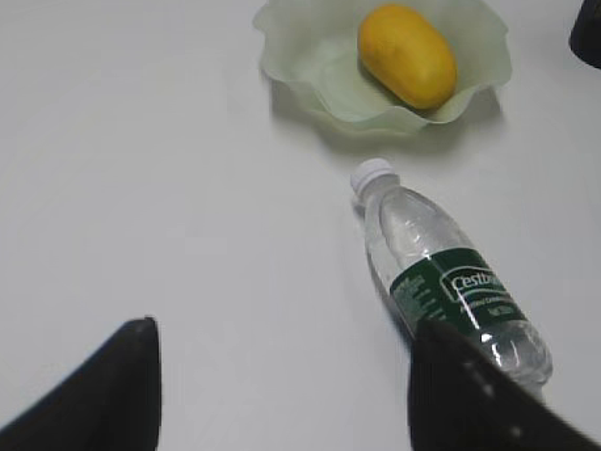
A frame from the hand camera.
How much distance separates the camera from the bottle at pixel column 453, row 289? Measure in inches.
14.6

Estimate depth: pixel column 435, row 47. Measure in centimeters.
51.7

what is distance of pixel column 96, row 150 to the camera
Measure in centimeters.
49.9

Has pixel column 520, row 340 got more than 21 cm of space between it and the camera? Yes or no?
Yes.

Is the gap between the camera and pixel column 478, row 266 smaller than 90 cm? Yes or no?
Yes.

